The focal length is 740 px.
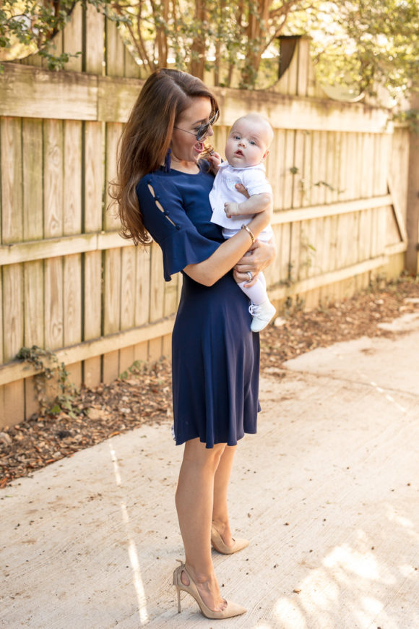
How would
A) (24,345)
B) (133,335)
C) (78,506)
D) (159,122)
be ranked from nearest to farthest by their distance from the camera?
(159,122), (78,506), (24,345), (133,335)

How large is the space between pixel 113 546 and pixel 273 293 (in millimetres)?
3646

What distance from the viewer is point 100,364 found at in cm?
475

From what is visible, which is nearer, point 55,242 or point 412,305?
point 55,242

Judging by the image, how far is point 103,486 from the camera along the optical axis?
3.58 m

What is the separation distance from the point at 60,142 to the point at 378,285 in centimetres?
510

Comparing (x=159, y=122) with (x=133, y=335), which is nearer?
(x=159, y=122)

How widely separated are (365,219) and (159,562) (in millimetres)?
5667

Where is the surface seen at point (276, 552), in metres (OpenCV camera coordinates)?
(0.27, 0.97, 3.04)

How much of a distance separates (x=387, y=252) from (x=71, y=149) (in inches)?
203

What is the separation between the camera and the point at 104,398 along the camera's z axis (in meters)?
4.62

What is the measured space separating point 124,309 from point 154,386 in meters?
0.55

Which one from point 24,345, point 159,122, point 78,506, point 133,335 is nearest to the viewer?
point 159,122

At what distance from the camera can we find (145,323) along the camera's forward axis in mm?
5051

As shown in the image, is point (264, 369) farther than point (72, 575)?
Yes

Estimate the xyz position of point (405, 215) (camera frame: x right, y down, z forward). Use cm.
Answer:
(238, -121, 899)

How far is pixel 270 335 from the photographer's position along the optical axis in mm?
6250

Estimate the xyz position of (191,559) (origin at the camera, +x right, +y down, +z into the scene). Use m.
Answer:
(-0.06, 0.85, 2.57)

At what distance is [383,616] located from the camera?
2631 millimetres

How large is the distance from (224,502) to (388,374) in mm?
2846

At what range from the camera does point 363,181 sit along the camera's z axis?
7.75 meters

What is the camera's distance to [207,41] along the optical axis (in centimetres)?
588

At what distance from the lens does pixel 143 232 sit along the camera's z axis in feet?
8.54
